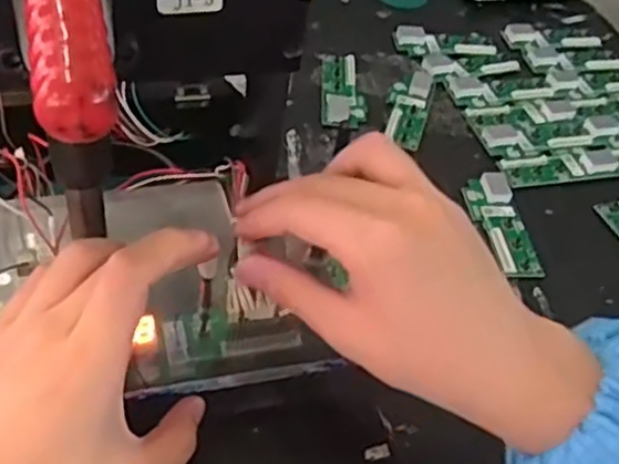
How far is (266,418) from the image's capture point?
14.51 inches

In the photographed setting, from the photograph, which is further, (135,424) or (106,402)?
(135,424)

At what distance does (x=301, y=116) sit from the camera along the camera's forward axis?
24.71 inches

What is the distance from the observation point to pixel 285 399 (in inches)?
14.70

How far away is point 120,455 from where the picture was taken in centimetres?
26.9

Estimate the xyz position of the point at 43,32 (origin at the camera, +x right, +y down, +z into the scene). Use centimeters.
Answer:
(-6.8, -5.1, 18.8)

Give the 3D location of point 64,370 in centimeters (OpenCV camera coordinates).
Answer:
(-8.7, 4.9, 25.9)

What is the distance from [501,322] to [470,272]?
23 mm

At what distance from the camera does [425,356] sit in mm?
287

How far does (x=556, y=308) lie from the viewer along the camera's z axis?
1.712 ft

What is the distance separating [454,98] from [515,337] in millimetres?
417

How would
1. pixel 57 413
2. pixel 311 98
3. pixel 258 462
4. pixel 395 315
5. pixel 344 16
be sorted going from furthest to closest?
pixel 344 16
pixel 311 98
pixel 258 462
pixel 395 315
pixel 57 413

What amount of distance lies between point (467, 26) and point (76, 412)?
2.099 feet

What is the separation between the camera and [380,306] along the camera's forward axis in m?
0.286

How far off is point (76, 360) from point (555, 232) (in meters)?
0.416

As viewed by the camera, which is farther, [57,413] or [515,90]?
[515,90]

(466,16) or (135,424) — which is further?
(466,16)

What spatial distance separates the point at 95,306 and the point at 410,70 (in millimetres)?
496

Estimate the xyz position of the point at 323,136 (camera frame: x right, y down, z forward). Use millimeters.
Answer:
(12, -79, 614)

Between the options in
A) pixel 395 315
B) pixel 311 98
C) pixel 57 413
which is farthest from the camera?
pixel 311 98

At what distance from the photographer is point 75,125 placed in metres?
0.175

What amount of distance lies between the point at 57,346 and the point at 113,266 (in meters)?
0.035

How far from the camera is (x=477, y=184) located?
23.34 inches
